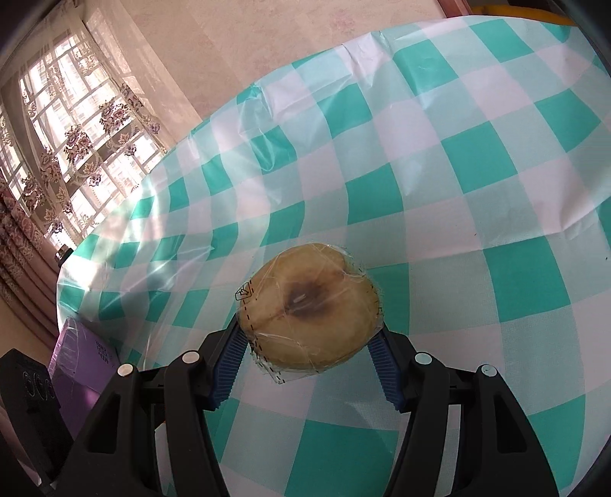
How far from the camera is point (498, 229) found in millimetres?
129

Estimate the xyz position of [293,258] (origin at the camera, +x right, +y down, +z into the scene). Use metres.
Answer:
(-0.007, 0.003, 0.113)

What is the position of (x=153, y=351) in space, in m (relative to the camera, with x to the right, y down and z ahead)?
(-0.208, 0.133, 0.247)

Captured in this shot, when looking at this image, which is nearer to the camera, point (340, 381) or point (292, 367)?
point (292, 367)

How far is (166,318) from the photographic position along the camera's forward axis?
0.939ft

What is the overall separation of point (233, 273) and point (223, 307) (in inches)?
1.95

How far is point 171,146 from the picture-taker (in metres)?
0.930

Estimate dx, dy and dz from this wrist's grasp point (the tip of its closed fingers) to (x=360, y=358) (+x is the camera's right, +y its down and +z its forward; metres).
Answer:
(0.031, 0.028, 0.001)

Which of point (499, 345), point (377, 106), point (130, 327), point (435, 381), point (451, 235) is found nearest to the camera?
point (435, 381)

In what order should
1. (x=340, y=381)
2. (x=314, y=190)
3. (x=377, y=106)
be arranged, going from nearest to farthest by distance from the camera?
(x=340, y=381) < (x=377, y=106) < (x=314, y=190)

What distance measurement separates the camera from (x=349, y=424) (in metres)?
0.103

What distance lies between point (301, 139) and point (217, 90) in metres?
0.708

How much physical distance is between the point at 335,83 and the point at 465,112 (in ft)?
0.499

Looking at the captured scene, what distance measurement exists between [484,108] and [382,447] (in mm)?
269

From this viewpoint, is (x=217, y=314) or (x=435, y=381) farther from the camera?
(x=217, y=314)

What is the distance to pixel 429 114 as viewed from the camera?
7.14 inches

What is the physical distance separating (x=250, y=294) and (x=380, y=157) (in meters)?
0.191

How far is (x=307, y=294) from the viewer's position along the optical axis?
0.101 m

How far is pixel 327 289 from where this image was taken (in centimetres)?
10.0

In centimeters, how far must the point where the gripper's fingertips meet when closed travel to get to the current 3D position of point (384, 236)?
10.0

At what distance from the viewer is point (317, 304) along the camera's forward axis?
0.098 meters

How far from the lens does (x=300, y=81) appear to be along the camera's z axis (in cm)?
23.3

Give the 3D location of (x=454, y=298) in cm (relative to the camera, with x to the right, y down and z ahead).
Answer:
(9.0, 2.8, 12.3)

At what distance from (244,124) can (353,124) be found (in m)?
0.151

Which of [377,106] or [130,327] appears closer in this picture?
[377,106]

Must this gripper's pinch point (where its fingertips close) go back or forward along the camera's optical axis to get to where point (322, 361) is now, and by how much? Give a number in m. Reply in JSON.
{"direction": "back", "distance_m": 0.040}

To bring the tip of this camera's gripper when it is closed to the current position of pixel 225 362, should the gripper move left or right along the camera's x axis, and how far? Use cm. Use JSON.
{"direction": "left", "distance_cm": 3.3}
